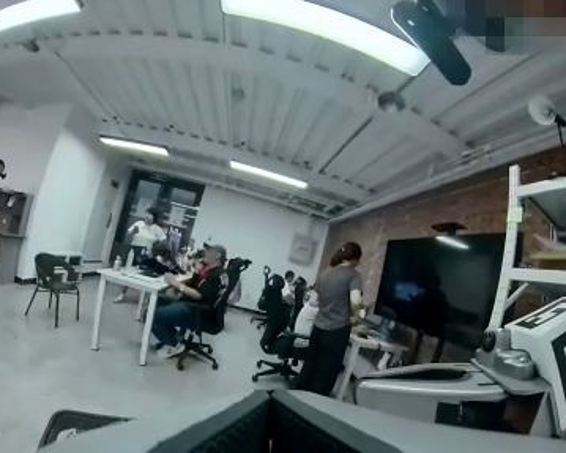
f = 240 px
whats closer to the camera the spot at pixel [126, 150] or the spot at pixel [109, 357]
Answer in a sentence. -> Measured from the camera, the closer of the spot at pixel [126, 150] and the spot at pixel [109, 357] is the spot at pixel [109, 357].
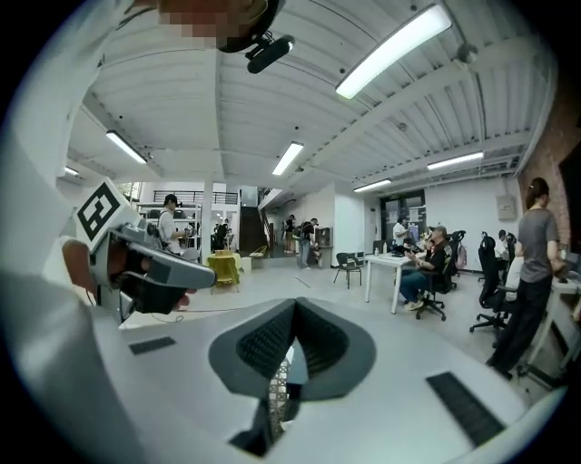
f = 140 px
whats closer to the camera the spot at pixel [284, 226] or the spot at pixel [386, 143]
Answer in a sentence. -> Measured from the camera, the closer of the spot at pixel [284, 226] and the spot at pixel [386, 143] is the spot at pixel [386, 143].
